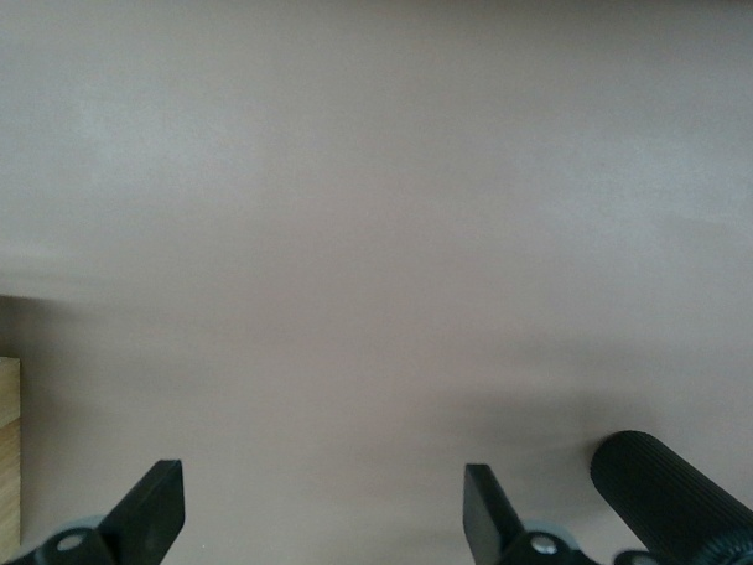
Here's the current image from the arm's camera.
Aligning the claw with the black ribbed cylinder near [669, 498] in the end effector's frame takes 0.308 m to the right and 0.162 m down.
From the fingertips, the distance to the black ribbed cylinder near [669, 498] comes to 0.439 m.
